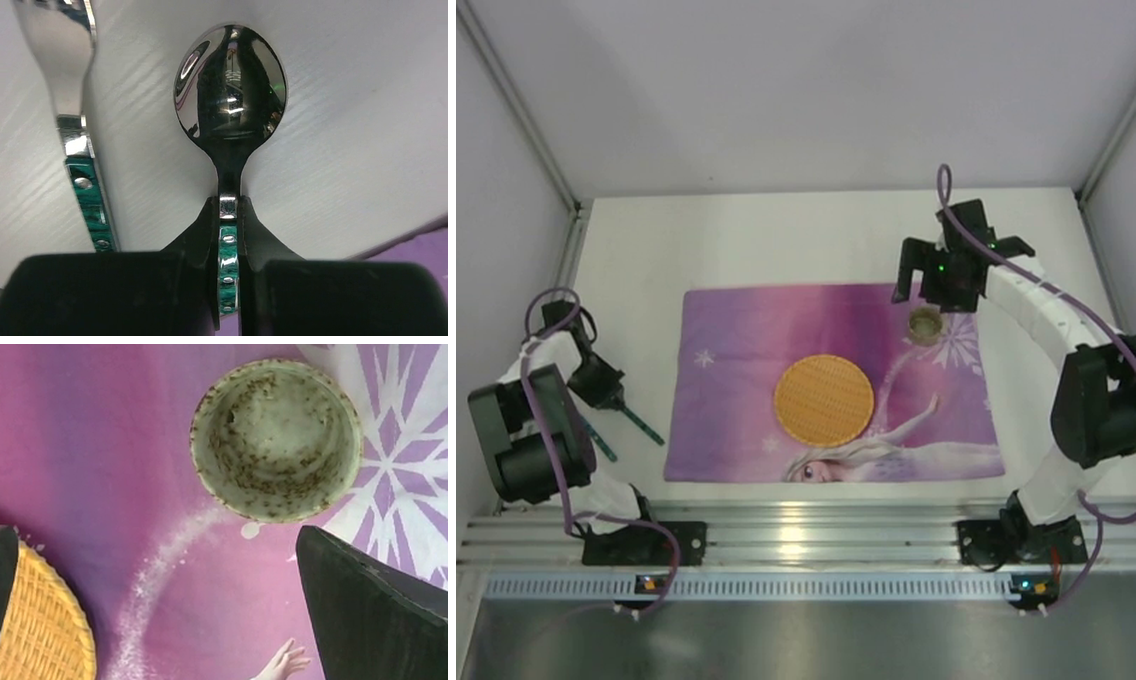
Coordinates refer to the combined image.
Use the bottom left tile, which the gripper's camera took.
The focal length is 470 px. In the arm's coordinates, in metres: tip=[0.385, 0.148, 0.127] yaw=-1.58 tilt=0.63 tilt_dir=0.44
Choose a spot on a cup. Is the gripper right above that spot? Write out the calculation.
Cup: at (276, 439)
Where the gripper would land: (204, 469)
Gap right in the image ≈ 0.029 m
Gap up in the image ≈ 0.008 m
Image right, in the arm's axes = (cos(yaw), sin(yaw)) = (cos(-1.58), sin(-1.58)) = (-0.009, -1.000)
Image up, in the arm's axes = (-sin(yaw), cos(yaw)) = (1.000, -0.009)
Move = gap right × image right + gap up × image up = 0.029 × (-0.009, -1.000) + 0.008 × (1.000, -0.009) = (0.008, -0.029) m
New position = tip + move = (0.385, 0.148) + (0.008, -0.029) = (0.393, 0.119) m
Length of the move = √(0.008² + (-0.029)²) = 0.030 m
Lined up (within 0.02 m)? 0.030 ≥ 0.02, so no
